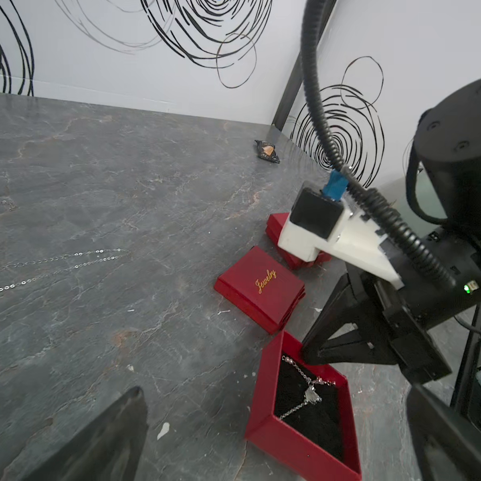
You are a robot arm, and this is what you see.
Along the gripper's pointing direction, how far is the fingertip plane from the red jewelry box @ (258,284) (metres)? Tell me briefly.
About 0.203 metres, forward only.
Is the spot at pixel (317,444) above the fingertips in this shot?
No.
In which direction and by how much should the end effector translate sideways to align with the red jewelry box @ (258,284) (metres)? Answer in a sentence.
It comes to 0.020 metres left.
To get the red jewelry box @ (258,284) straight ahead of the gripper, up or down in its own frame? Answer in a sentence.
The gripper should go down.
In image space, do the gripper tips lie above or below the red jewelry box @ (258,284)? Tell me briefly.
The gripper tips appear below the red jewelry box @ (258,284) in the photo.
